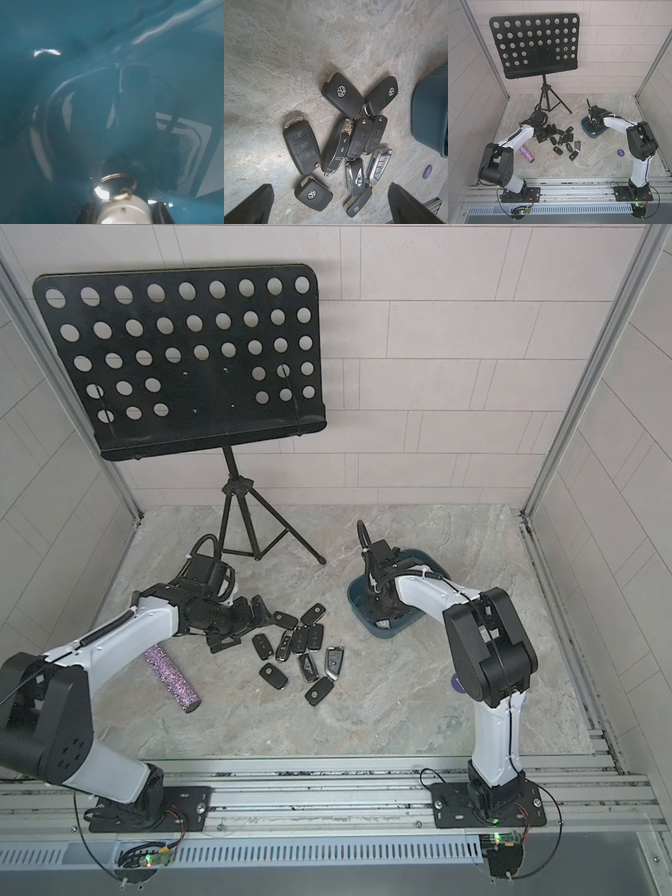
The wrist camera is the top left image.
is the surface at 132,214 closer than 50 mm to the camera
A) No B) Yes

A)

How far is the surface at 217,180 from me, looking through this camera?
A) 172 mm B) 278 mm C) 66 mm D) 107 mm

D)

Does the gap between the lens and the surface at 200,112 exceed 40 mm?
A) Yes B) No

A)

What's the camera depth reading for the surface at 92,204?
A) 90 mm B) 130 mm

A)

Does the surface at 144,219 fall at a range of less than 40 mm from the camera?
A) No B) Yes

A)

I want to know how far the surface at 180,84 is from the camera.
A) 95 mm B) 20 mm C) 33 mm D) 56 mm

A)

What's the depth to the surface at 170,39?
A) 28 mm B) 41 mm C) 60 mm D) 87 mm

D)

